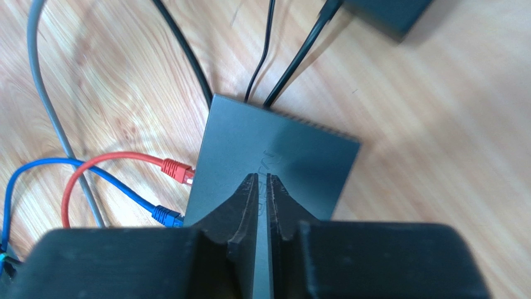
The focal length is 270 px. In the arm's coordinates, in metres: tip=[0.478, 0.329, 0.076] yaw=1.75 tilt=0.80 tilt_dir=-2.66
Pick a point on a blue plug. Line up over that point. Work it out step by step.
Blue plug: at (167, 216)
Where the gripper would land: (274, 169)
Error right in the image ≈ -0.097 m
Error up in the image ≈ -0.048 m
Image right, in the arm's axes = (cos(yaw), sin(yaw)) = (cos(1.75), sin(1.75)) = (-0.178, 0.984)
Image up, in the arm's axes = (-sin(yaw), cos(yaw)) = (-0.984, -0.178)
Move = error right × image right + error up × image up = -0.097 × (-0.178, 0.984) + (-0.048) × (-0.984, -0.178) = (0.064, -0.087) m
Target = tip + move = (0.478, 0.329) + (0.064, -0.087) = (0.542, 0.242) m
Distance to move = √(0.064² + (-0.087)²) = 0.108 m
Lined up before the move (within 0.02 m)? 0.108 ≥ 0.02, so no
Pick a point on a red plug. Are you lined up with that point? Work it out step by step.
Red plug: at (176, 170)
Where the gripper would land: (274, 169)
Error right in the image ≈ -0.083 m
Error up in the image ≈ -0.008 m
Image right, in the arm's axes = (cos(yaw), sin(yaw)) = (cos(1.75), sin(1.75)) = (-0.178, 0.984)
Image up, in the arm's axes = (-sin(yaw), cos(yaw)) = (-0.984, -0.178)
Move = error right × image right + error up × image up = -0.083 × (-0.178, 0.984) + (-0.008) × (-0.984, -0.178) = (0.023, -0.080) m
Target = tip + move = (0.478, 0.329) + (0.023, -0.080) = (0.501, 0.249) m
Distance to move = √(0.023² + (-0.080)²) = 0.083 m
Lined up (within 0.02 m)? 0.083 ≥ 0.02, so no
